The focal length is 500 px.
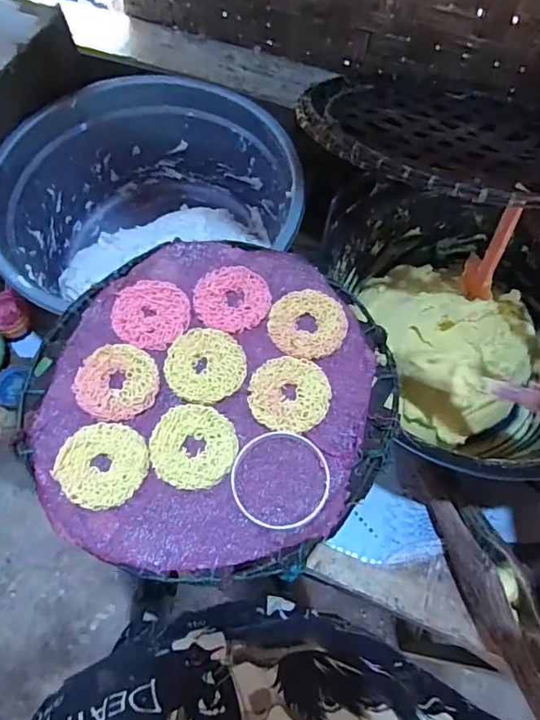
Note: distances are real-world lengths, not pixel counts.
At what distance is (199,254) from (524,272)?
0.497 metres

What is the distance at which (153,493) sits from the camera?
1.453 ft

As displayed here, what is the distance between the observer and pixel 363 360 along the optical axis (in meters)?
0.505

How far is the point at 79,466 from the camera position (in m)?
0.448

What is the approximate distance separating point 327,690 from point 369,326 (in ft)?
1.101

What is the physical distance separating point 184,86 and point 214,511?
0.606m

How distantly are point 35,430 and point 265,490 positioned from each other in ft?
0.729

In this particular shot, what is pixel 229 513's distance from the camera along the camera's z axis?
1.428 ft

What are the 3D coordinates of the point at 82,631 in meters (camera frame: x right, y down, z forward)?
(-0.474, 0.694, 1.243)

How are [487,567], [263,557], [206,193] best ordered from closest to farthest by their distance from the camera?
1. [263,557]
2. [487,567]
3. [206,193]

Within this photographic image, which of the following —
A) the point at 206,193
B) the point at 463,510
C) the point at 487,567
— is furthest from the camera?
the point at 206,193

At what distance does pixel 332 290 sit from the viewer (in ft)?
1.785

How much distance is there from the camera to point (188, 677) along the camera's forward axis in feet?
1.000

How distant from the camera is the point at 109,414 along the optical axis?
0.477 m

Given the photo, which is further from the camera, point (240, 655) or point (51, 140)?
point (51, 140)

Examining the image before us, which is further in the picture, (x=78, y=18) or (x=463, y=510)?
(x=78, y=18)

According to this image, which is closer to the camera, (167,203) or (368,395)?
(368,395)

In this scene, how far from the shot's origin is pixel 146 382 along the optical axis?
49.3cm

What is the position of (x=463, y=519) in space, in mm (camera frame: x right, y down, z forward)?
(241, 200, 604)

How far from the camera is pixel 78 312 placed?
21.03 inches

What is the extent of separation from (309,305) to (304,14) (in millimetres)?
583

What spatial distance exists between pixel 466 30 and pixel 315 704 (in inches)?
34.31

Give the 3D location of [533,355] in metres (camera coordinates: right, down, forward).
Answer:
(0.359, -0.003, 0.671)
